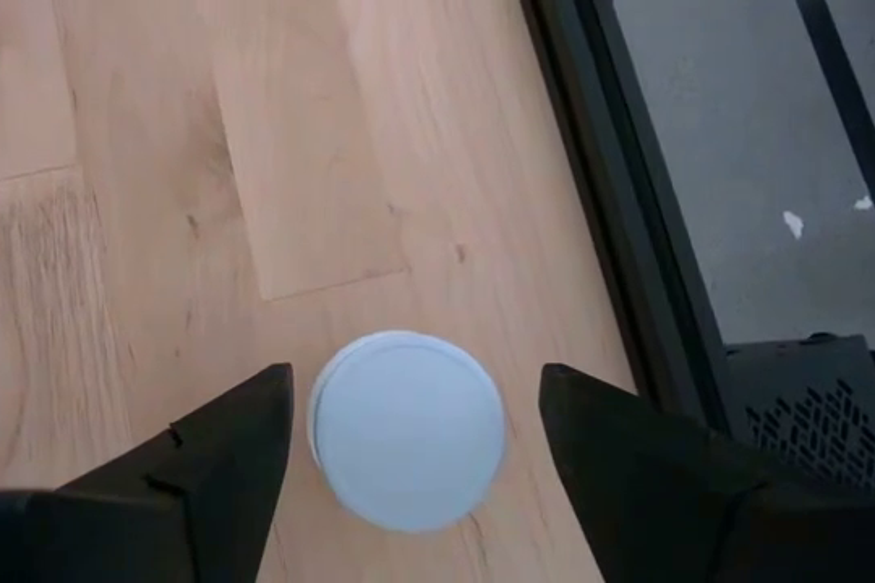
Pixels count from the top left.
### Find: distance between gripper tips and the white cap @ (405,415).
Approx. 1.5 centimeters.

